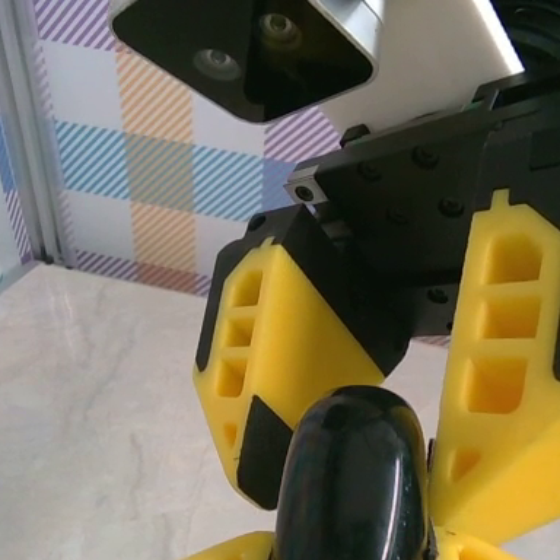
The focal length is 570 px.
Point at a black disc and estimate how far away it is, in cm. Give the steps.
Location: (350, 511)
Edge pixels: (274, 541), (426, 546)
Size in the image = √((426 - 274)² + (546 - 541)²) = 152 px
Real size ≈ 1.9 cm
Depth = focal length · real size / size in the image = 570 · 1.9 / 152 = 7.1 cm
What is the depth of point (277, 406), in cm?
13.9
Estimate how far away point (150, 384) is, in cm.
57.8
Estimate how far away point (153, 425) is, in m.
0.534
